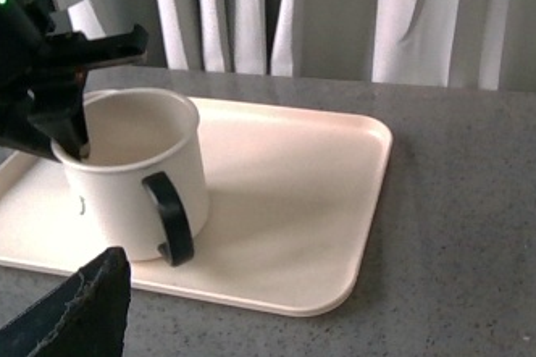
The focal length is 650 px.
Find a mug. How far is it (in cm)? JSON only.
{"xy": [141, 189], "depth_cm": 39.0}
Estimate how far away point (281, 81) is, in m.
0.660
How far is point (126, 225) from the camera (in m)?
0.407
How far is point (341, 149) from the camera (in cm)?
55.1
